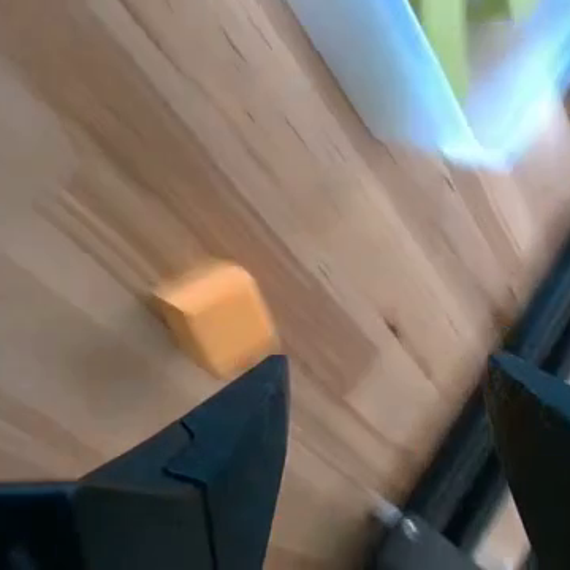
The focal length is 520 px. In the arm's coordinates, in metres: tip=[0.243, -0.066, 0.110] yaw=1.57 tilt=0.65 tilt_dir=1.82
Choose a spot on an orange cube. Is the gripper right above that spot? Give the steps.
Orange cube: at (214, 317)
Where the gripper would land: (215, 292)
Offset right in the image ~ -0.001 m
Offset up in the image ~ -0.009 m
Image right, in the arm's axes = (cos(yaw), sin(yaw)) = (cos(1.57), sin(1.57)) = (0.001, 1.000)
Image up, in the arm's axes = (-sin(yaw), cos(yaw)) = (-1.000, 0.001)
Move = offset right * image right + offset up * image up = -0.001 * (0.001, 1.000) + (-0.009) * (-1.000, 0.001) = (0.009, -0.001) m
Goal = tip + move = (0.243, -0.066) + (0.009, -0.001) = (0.252, -0.067) m
Length of the move = sqrt(0.009**2 + (-0.001)**2) = 0.009 m
Lined up (within 0.02 m)? 0.009 < 0.02, so yes
